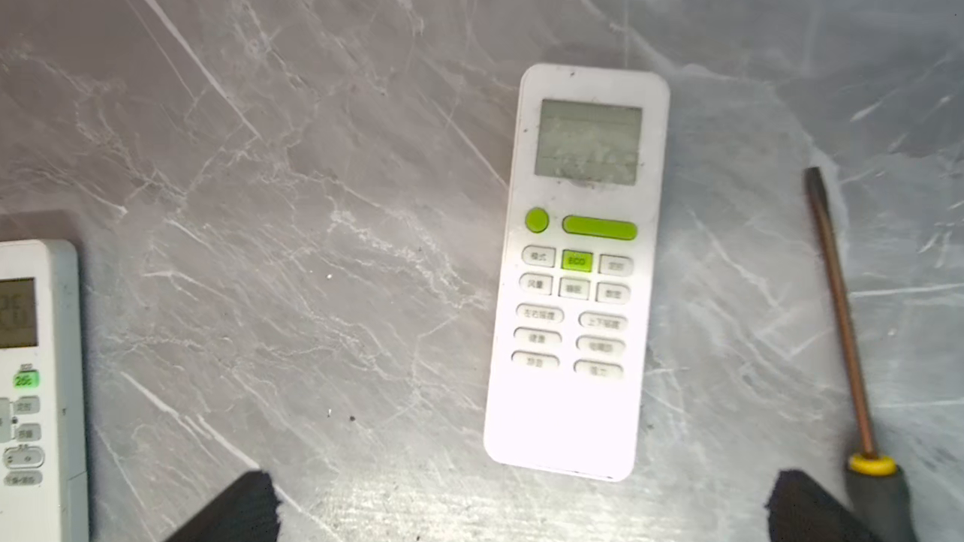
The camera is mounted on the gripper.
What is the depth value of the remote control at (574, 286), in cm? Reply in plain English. 18.7 centimetres, roughly.
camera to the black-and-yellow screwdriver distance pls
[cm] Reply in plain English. Somewhere near 17.1 centimetres.
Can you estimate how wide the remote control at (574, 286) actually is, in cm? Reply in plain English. I'd put it at 5.6 centimetres.
